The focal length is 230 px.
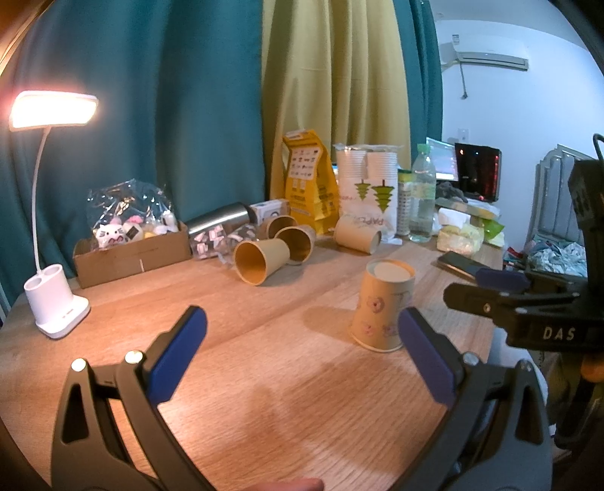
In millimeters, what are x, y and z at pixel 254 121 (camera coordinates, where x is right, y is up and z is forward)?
(-122, 331, 540)

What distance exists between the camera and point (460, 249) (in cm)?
41.7

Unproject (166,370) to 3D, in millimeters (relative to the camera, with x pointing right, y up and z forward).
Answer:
(-50, -46, 67)

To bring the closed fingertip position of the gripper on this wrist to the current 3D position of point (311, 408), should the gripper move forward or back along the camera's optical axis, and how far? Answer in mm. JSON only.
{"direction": "forward", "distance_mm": 30}

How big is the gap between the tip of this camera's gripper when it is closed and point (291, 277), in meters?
0.257

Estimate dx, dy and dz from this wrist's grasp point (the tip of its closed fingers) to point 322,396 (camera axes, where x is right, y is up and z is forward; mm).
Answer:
(20, -98, 43)

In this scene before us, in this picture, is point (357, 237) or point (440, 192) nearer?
point (357, 237)

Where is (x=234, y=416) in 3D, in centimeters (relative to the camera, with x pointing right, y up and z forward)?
(-5.4, -14.2, 14.9)

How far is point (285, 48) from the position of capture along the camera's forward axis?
0.459 meters

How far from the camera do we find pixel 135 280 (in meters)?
0.350

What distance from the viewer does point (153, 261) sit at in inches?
15.51

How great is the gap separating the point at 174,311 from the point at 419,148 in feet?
1.907

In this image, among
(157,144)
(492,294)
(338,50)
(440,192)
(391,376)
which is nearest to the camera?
(492,294)

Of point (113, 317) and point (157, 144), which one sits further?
point (157, 144)

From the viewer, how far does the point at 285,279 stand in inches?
14.99

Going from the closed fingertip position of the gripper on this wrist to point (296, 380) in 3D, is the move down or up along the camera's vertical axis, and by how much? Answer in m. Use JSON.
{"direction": "down", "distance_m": 0.091}

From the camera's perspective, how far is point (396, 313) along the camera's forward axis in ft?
0.683

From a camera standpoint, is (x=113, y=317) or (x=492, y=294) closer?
(x=492, y=294)

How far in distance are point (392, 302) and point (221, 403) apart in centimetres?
18.4

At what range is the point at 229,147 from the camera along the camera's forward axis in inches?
19.99

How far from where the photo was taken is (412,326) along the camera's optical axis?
8.8 cm

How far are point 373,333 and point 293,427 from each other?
0.411ft

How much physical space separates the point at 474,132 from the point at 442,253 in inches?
81.26

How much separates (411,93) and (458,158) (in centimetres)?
110.5

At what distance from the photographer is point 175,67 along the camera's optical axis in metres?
0.354

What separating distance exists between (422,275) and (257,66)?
65.1 cm

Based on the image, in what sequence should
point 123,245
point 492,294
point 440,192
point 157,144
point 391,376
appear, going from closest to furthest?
point 492,294, point 391,376, point 123,245, point 157,144, point 440,192
